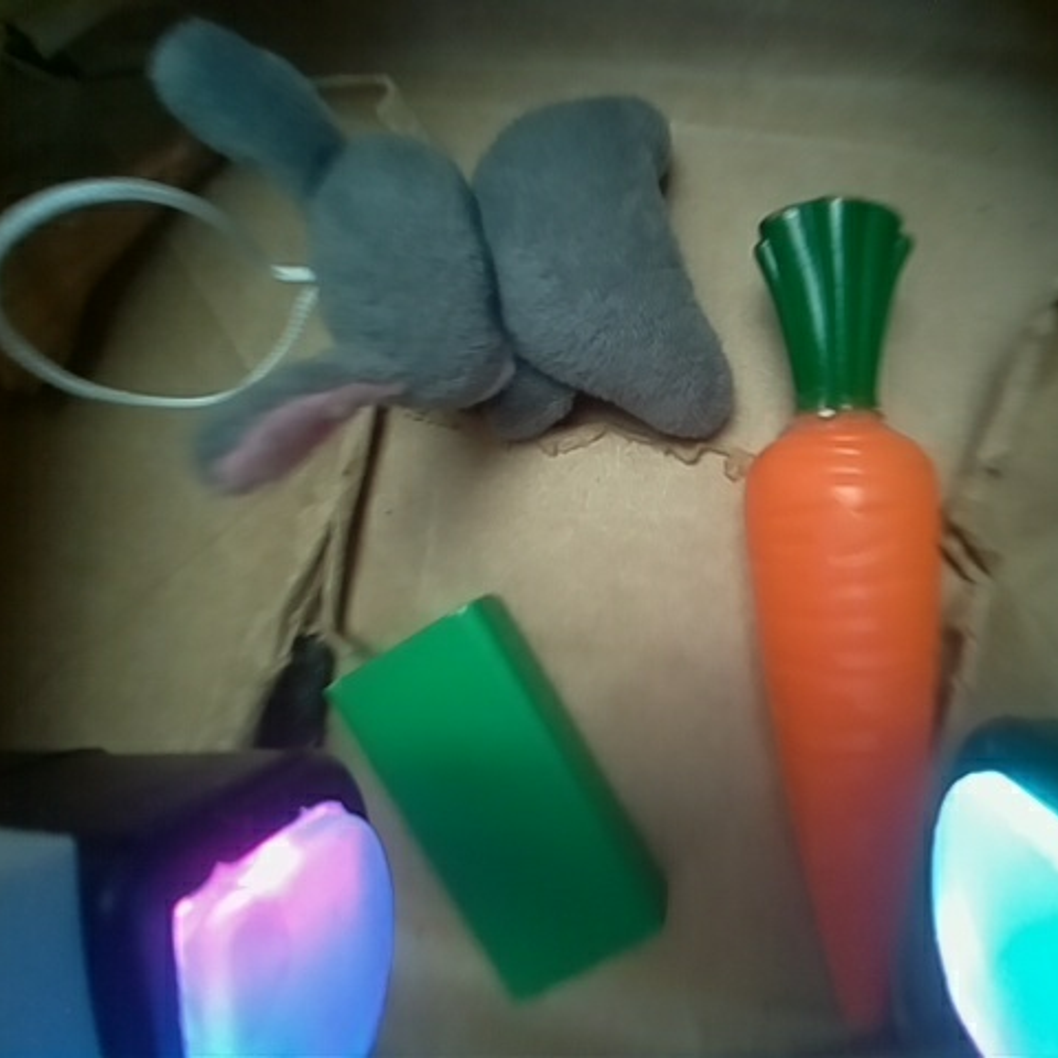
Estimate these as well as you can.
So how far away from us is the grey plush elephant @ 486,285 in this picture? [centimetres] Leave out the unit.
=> 9.8
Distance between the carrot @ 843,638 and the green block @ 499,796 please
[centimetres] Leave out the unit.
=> 5.9
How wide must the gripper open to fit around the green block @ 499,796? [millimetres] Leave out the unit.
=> 31
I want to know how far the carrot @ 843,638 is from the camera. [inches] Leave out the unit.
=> 4.0
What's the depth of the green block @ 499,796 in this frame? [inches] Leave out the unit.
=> 4.5
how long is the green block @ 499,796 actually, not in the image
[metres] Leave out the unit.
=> 0.061
